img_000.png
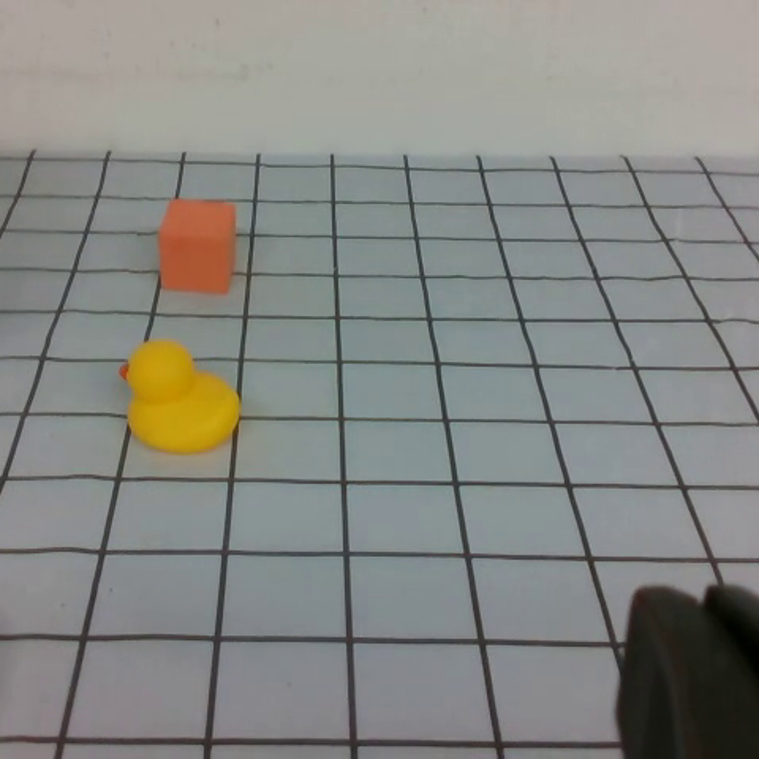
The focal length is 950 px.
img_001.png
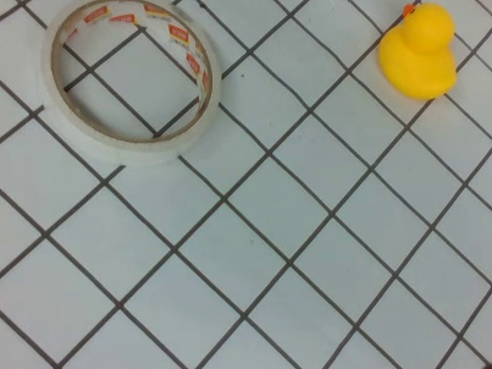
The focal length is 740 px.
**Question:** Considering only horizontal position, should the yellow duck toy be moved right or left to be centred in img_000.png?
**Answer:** right

